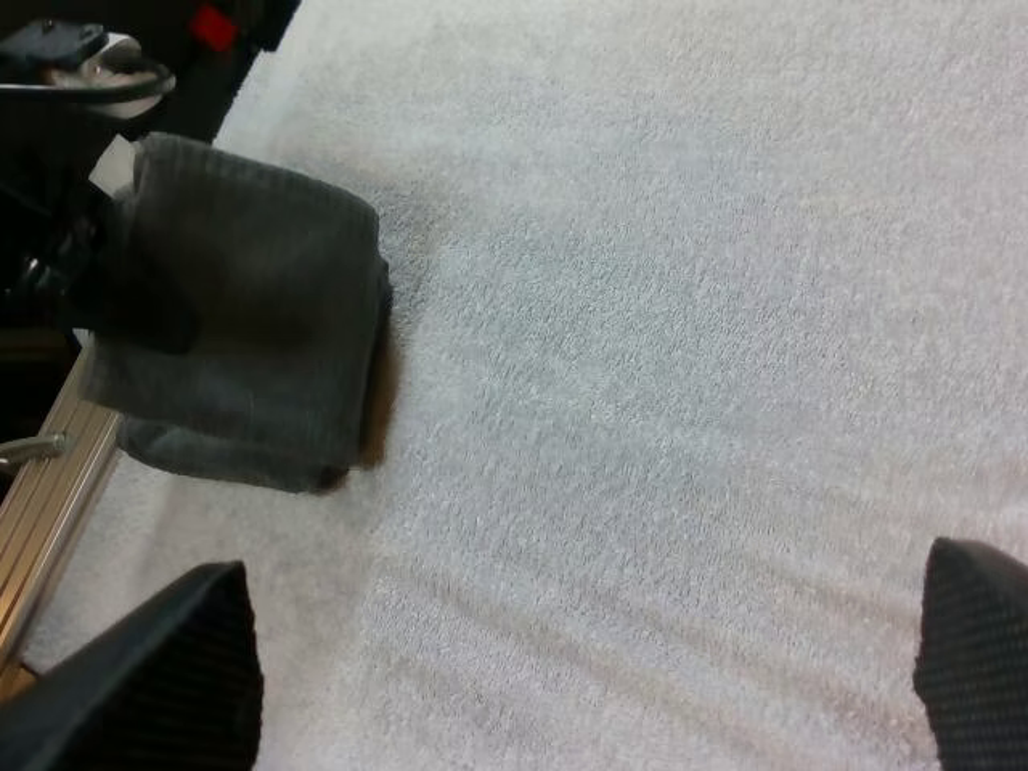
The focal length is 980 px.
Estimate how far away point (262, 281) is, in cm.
52.6
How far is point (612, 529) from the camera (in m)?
0.490
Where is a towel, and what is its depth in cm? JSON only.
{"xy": [269, 249], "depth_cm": 52.8}
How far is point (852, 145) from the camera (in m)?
0.509
